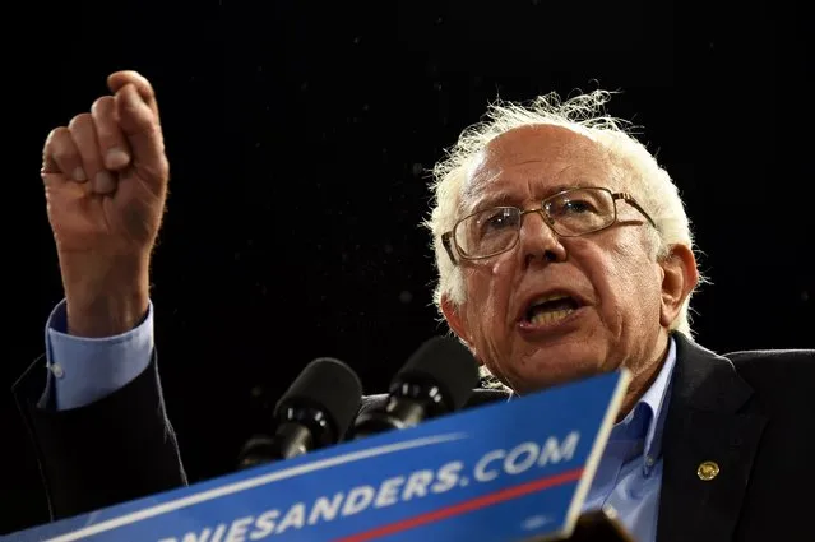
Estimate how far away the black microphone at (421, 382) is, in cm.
178.6
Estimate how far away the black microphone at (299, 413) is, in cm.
176.9
